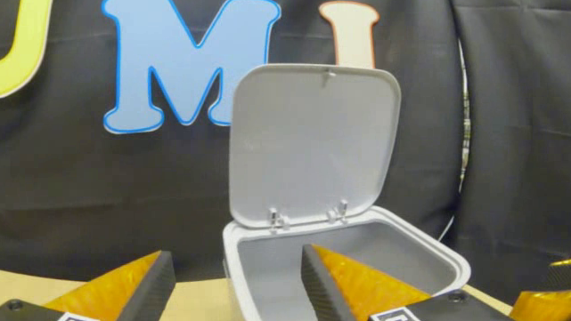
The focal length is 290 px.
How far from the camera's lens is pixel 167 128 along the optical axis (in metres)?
0.552

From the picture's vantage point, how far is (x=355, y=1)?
695mm

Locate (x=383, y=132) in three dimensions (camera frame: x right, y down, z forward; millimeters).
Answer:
(128, -38, 353)

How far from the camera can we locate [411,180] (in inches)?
31.70

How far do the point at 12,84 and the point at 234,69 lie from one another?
19.54 inches

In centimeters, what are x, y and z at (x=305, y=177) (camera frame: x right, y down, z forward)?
(2.4, 2.3, 33.9)

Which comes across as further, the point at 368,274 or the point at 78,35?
the point at 78,35

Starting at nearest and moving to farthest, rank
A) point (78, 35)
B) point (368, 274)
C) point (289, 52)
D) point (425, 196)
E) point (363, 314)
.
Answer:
1. point (363, 314)
2. point (368, 274)
3. point (78, 35)
4. point (289, 52)
5. point (425, 196)

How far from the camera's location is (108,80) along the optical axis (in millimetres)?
465

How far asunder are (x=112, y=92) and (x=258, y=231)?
424 millimetres

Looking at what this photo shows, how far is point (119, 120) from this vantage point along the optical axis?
0.492m

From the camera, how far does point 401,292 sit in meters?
0.101

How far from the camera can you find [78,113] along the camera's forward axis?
1.474ft

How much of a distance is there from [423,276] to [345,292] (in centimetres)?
25.1

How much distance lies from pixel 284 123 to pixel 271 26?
17.38 inches

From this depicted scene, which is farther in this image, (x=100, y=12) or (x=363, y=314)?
(x=100, y=12)

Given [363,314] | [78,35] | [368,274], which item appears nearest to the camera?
[363,314]

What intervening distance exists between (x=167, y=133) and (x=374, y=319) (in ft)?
1.847

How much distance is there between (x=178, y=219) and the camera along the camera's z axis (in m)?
0.605

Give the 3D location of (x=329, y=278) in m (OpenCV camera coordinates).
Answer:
(0.022, 0.061, 0.119)

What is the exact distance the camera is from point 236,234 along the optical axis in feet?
1.028

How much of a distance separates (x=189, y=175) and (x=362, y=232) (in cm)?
39.1

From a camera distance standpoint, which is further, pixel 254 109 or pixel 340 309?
pixel 254 109
